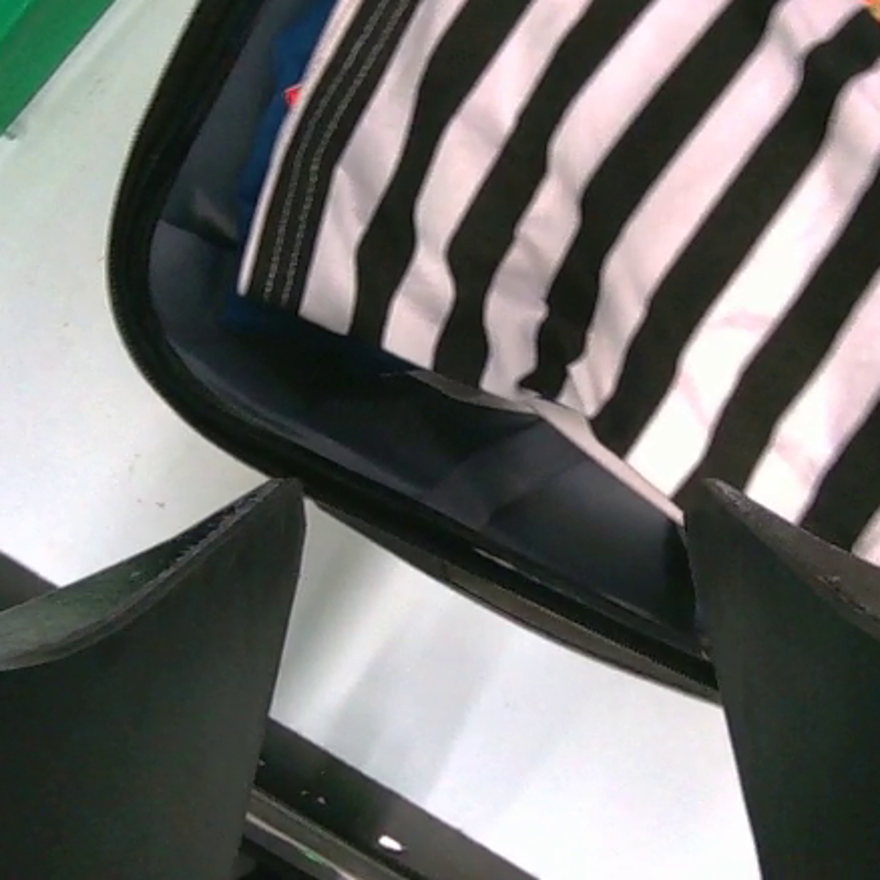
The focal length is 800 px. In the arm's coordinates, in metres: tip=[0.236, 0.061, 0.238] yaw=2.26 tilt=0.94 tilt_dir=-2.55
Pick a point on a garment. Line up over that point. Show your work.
Garment: pixel (651, 217)
Where the gripper would land: (442, 461)
Error right in the picture ≈ 0.066 m
Error up in the picture ≈ 0.078 m
Picture right, in the arm's axes = (cos(yaw), sin(yaw)) = (cos(2.26), sin(2.26)) = (-0.636, 0.772)
Picture up, in the arm's axes = (-sin(yaw), cos(yaw)) = (-0.772, -0.636)
Move = error right * picture right + error up * picture up = 0.066 * (-0.636, 0.772) + 0.078 * (-0.772, -0.636) = (-0.102, 0.001) m
New position = tip + move = (0.236, 0.061) + (-0.102, 0.001) = (0.134, 0.062) m
Length of the move = sqrt((-0.102)^2 + 0.001^2) = 0.102 m
Already lined up (within 0.02 m)? 0.102 >= 0.02, so no
